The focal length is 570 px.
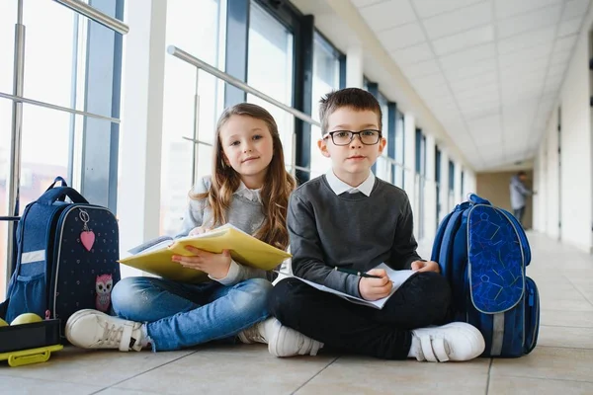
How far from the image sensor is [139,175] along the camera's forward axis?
167cm

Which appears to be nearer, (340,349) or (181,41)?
(340,349)

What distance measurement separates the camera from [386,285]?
3.68 feet

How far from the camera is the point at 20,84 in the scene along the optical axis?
4.01 feet

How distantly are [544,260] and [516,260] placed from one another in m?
3.05

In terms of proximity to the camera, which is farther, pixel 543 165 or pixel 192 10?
pixel 543 165

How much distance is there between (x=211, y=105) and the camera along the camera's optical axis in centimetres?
227

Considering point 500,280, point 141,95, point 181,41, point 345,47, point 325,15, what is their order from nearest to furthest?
point 500,280 < point 141,95 < point 181,41 < point 325,15 < point 345,47

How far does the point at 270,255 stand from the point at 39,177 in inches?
29.9

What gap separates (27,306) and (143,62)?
0.81 m

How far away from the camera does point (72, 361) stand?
3.60 ft

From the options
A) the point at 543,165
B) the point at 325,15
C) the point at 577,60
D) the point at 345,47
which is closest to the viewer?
the point at 325,15

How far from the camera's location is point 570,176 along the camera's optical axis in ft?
19.2

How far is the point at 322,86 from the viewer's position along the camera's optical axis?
13.3ft

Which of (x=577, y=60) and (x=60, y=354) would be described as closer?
(x=60, y=354)

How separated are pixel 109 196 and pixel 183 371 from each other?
90cm

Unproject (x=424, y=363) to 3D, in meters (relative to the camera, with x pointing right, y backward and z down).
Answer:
(0.25, -1.11, 0.33)

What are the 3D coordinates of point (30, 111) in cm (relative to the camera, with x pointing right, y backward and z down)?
(-72, -154, -23)

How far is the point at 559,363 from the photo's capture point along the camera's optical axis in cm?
111

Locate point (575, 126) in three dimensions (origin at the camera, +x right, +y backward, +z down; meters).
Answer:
(2.67, -5.42, -0.68)

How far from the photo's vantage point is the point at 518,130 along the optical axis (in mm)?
9648

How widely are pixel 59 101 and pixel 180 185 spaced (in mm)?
503

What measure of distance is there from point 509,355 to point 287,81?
2383 millimetres
